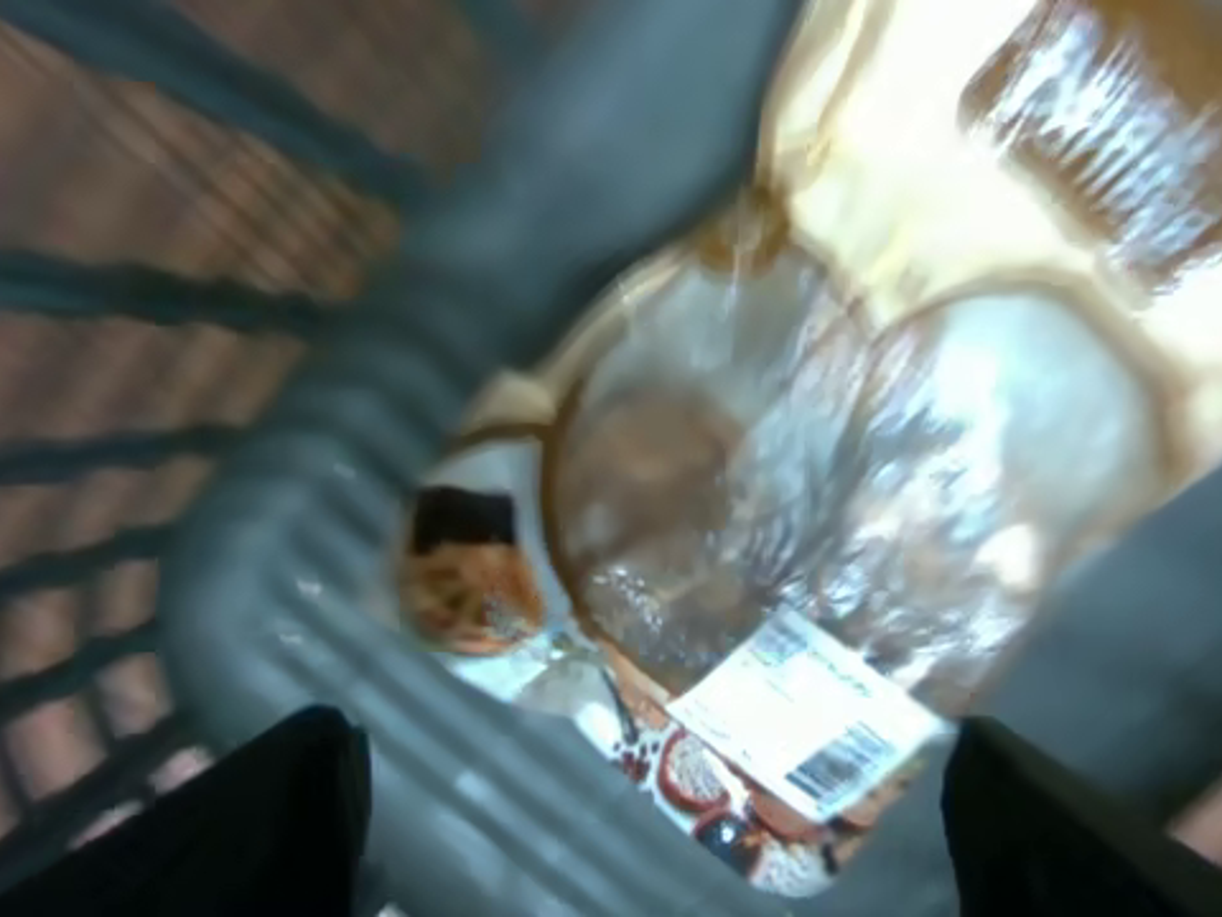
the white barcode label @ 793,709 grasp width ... 46 mm
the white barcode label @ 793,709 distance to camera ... 186 mm
